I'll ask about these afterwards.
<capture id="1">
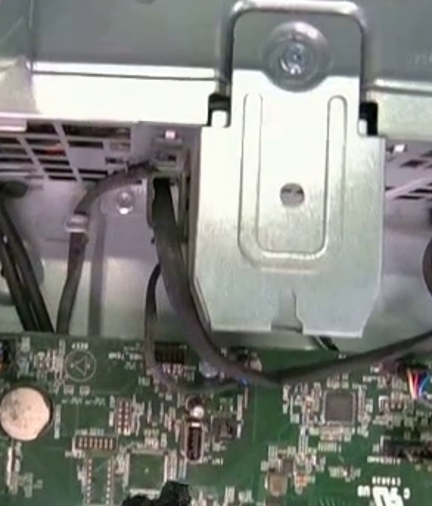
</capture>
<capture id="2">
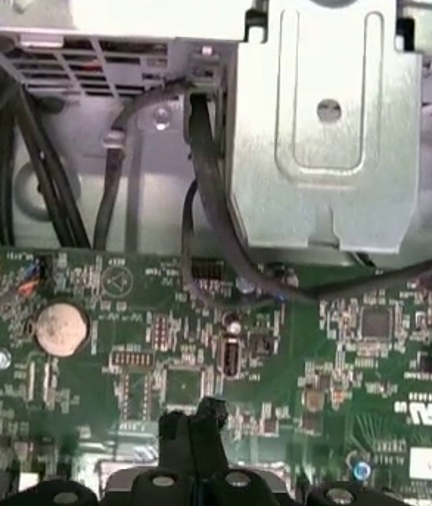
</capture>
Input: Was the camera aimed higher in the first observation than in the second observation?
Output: yes
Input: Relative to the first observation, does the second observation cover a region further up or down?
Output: down
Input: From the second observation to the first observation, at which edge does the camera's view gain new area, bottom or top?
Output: top
